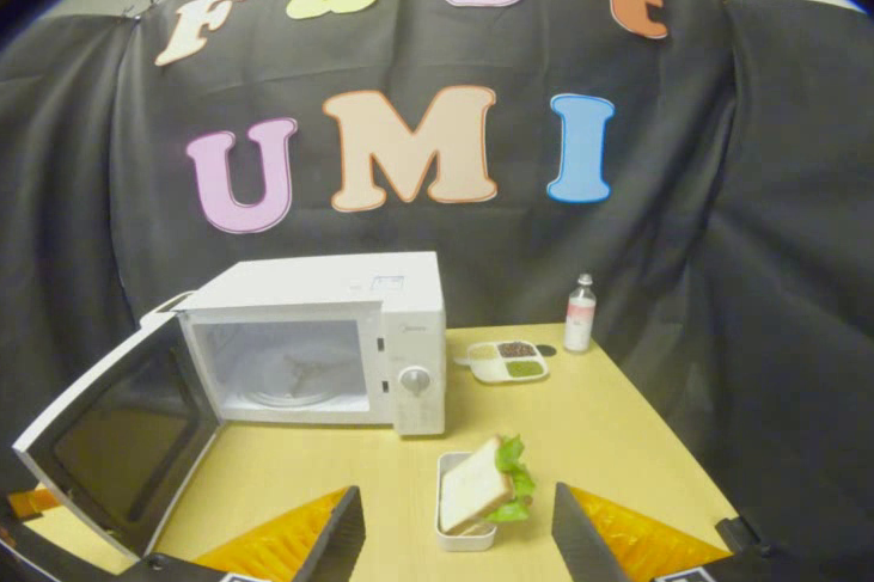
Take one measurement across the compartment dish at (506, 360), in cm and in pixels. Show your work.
Physical size: about 16.7 cm
Opposite edges: (466, 364), (545, 359)
Size in pixels = sqrt((545 - 466)^2 + (364 - 359)^2) = 79 px
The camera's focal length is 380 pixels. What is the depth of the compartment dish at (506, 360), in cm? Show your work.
Depth = focal length * physical size / size in pixels = 380 * 16.7 / 79 = 80.3 cm
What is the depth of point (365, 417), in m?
0.59
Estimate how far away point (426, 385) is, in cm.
53.1
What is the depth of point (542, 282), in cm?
91.5
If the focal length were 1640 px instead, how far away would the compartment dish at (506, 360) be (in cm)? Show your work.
Depth = focal length * physical size / size in pixels = 1640 * 16.7 / 79 = 346.7 cm
